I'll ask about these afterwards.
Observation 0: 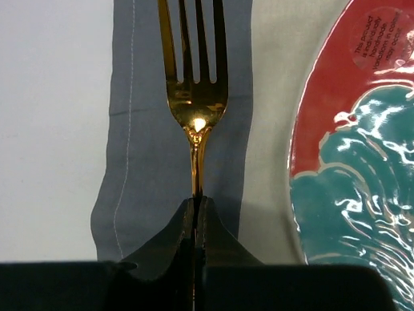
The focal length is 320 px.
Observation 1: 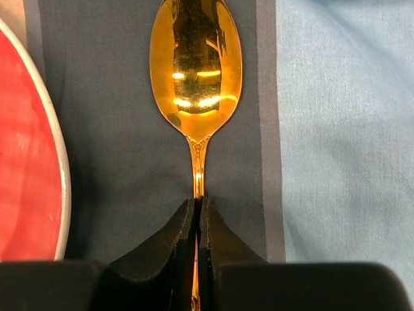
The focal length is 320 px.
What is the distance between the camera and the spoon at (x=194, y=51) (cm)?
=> Around 14.0 cm
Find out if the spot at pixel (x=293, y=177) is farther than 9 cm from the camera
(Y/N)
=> Y
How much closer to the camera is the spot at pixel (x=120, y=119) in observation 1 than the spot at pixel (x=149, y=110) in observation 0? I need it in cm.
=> 4.6 cm
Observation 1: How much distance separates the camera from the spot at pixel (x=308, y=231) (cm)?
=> Around 14.1 cm
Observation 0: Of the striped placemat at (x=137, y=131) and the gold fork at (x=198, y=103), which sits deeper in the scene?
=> The striped placemat
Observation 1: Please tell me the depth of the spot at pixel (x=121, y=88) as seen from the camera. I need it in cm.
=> Around 14.6 cm
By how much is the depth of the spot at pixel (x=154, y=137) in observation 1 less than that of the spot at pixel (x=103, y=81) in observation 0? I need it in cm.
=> 7.4 cm
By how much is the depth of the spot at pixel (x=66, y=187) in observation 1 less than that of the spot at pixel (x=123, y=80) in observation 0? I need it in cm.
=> 7.3 cm
